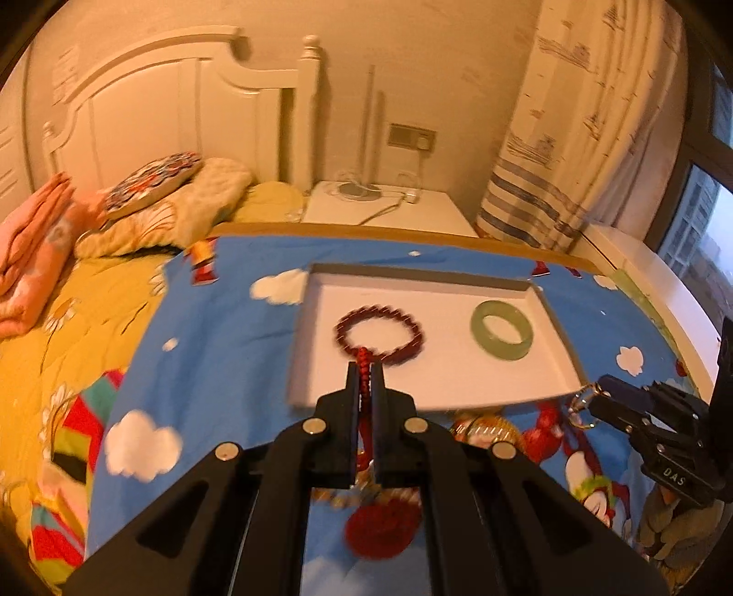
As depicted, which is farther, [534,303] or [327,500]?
[534,303]

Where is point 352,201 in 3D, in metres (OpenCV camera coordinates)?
(-0.042, -0.319, 0.862)

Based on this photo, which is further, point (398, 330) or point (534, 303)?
point (534, 303)

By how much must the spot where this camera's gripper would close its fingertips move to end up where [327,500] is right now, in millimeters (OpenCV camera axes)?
(-27, 105, 32)

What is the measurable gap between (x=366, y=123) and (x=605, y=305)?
0.90 meters

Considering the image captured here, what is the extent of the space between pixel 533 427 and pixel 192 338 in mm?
342

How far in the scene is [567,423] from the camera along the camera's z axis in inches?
8.51

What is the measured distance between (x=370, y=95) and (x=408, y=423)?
1.00 m

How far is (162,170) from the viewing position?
0.61 m

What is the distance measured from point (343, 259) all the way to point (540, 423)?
0.985 feet

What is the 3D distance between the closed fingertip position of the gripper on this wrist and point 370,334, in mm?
148

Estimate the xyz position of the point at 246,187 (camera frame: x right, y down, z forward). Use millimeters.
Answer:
(-410, -393, 861)

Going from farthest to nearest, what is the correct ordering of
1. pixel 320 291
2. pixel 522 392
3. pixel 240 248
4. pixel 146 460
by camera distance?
pixel 240 248 > pixel 320 291 > pixel 522 392 > pixel 146 460

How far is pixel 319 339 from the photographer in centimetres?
26.6

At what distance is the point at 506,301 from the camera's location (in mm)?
341

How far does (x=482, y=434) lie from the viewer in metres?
0.21

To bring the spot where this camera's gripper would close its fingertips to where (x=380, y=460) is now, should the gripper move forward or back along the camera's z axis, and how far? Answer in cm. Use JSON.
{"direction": "back", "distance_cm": 7.0}

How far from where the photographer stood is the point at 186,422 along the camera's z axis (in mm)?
184

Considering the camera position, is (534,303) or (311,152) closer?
(534,303)

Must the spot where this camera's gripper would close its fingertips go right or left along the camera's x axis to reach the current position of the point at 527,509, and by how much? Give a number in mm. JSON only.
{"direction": "right", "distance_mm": 33}

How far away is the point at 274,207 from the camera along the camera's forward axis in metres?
0.80

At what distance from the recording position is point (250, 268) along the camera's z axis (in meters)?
0.33

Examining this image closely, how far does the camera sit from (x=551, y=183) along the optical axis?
2.160 ft

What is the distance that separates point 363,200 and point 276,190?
29.8 centimetres

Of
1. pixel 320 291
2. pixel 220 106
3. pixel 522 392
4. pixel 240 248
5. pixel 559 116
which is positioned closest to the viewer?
pixel 522 392

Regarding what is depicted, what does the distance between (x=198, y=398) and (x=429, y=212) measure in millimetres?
839

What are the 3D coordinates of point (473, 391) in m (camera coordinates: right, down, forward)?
(0.100, 0.083, 0.241)
